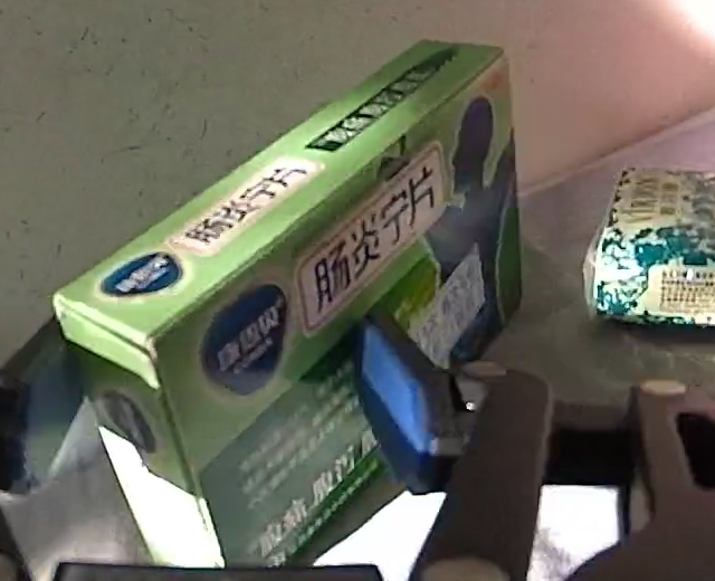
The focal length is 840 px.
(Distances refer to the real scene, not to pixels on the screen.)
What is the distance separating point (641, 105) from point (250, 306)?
218mm

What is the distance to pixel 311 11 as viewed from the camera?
0.747ft

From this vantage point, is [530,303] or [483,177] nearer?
[483,177]

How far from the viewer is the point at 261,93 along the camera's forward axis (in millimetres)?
235

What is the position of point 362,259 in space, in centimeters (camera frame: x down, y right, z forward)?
(-0.6, 0.1, 15.5)

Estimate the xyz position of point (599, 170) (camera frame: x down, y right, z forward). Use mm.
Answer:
(-40, 87, 287)

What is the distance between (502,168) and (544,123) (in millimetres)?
97

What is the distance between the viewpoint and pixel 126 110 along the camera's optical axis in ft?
0.727

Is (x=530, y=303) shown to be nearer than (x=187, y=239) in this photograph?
No

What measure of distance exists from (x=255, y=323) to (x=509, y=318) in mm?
112

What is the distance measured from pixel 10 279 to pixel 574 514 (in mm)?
171

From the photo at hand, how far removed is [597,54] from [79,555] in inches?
8.94

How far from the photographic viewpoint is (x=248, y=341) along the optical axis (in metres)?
0.134

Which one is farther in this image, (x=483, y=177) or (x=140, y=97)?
(x=140, y=97)

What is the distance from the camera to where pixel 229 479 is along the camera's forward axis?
14.0 cm

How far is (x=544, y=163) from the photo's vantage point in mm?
291

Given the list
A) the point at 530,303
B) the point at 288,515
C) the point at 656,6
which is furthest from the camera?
the point at 656,6

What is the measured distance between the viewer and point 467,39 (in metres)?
0.253

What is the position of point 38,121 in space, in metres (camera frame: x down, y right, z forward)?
(-0.045, -0.087, 0.213)

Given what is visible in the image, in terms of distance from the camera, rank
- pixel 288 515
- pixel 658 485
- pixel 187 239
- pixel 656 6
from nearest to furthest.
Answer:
1. pixel 658 485
2. pixel 187 239
3. pixel 288 515
4. pixel 656 6

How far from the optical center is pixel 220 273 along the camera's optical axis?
0.128 m

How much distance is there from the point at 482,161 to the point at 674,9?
0.151 m

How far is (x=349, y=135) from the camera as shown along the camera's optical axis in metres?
0.160
